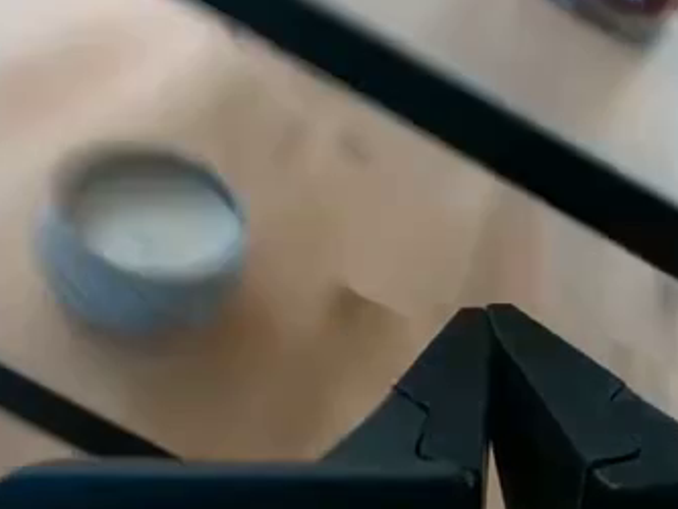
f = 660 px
Input: Does the camera see pixel (x=389, y=167) from a shorter distance than pixel (x=471, y=432)? Format: JSON
Output: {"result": false}
Input: Does the camera see pixel (x=298, y=23) from a shorter distance than pixel (x=119, y=45)? Format: JSON
Output: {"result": true}
Input: Does the camera see pixel (x=25, y=80) from a shorter distance than pixel (x=674, y=450)? Format: JSON
Output: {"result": false}
Input: Depth of pixel (x=316, y=312) from the viewer, in centimetres? Format: JSON
Output: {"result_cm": 25.3}
Input: Can you estimate how far pixel (x=389, y=167) is from pixel (x=471, y=432), in centimetres? Format: JSON
Output: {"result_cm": 28.1}
